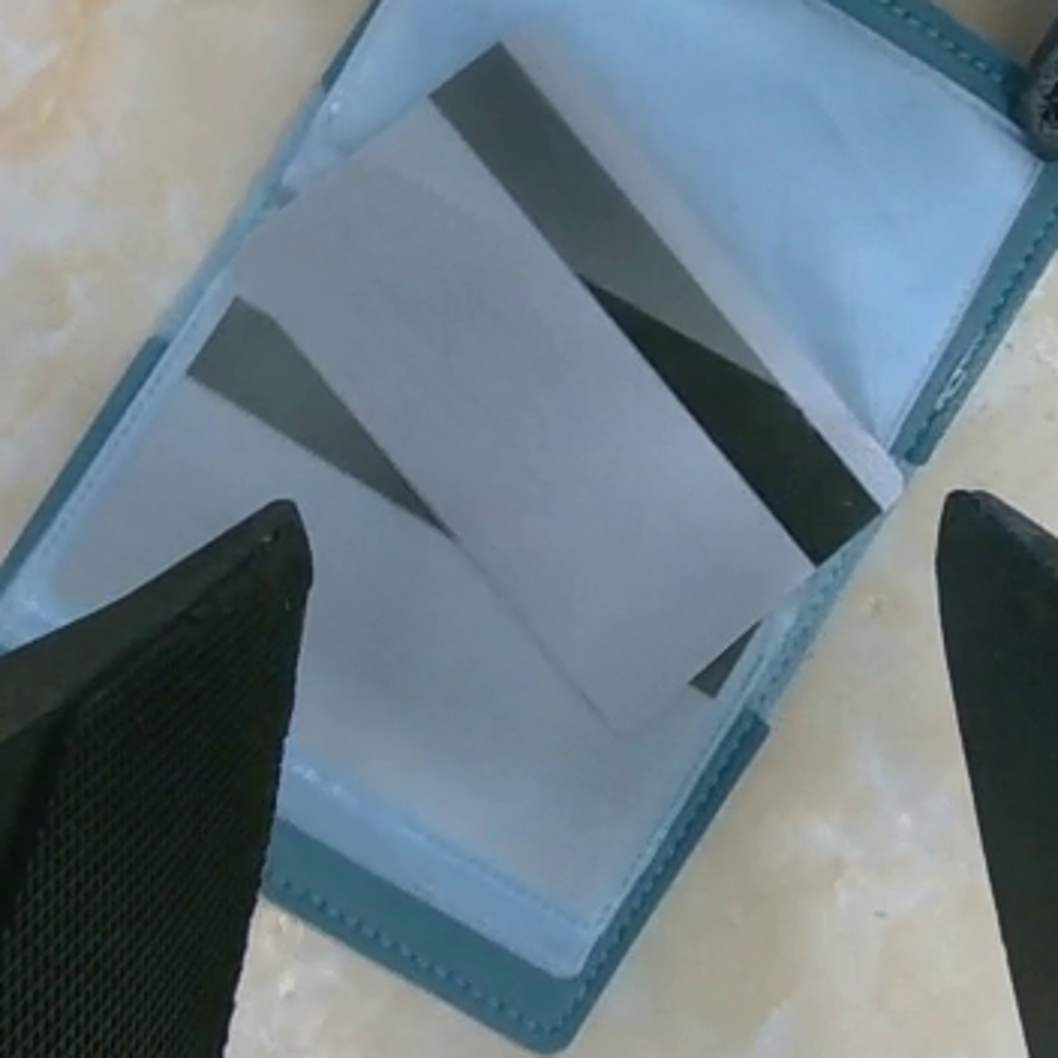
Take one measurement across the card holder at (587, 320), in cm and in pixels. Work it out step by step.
Real size ≈ 10.2 cm
Opposite edges: (277, 154), (868, 535)
Size in the image = √((868 − 277)² + (535 − 154)²) = 703 px
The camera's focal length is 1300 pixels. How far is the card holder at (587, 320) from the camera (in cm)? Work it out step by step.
Depth = focal length × real size ÷ size in the image = 1300 × 10.2 ÷ 703 = 18.9 cm
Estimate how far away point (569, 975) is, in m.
0.189
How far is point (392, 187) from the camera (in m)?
0.186
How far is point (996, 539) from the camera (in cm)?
12.8
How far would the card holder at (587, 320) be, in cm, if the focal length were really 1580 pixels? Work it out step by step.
Depth = focal length × real size ÷ size in the image = 1580 × 10.2 ÷ 703 = 22.9 cm
